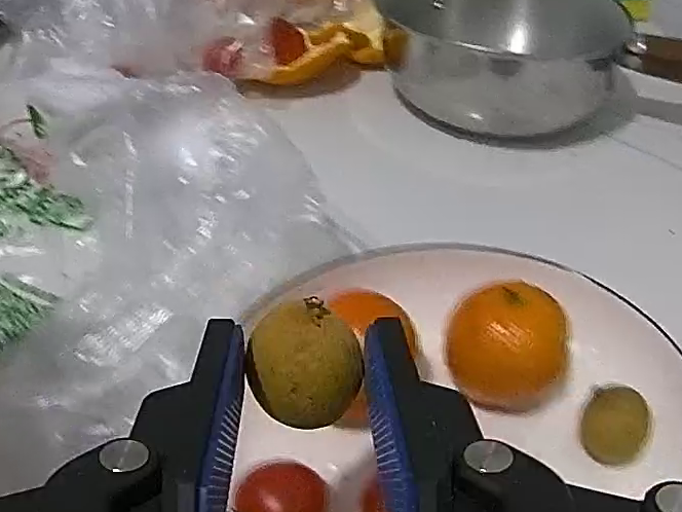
1. If the image were flipped vertically, which would be further left, the small yellow-green round fruit at pixel (302, 362) or the large orange at pixel (507, 330)?
a: the large orange
b: the small yellow-green round fruit
b: the small yellow-green round fruit
2. Which side of the large orange at pixel (507, 330) would I tap, right or left as seen in the image, to move it closer to the small yellow-green round fruit at pixel (302, 362)?
a: right
b: left
a: right
3. If a second camera were placed far out along the first camera's view direction, facing back at it, which object would it see as more distant, the small yellow-green round fruit at pixel (302, 362) or the large orange at pixel (507, 330)?
a: the large orange
b: the small yellow-green round fruit
b: the small yellow-green round fruit
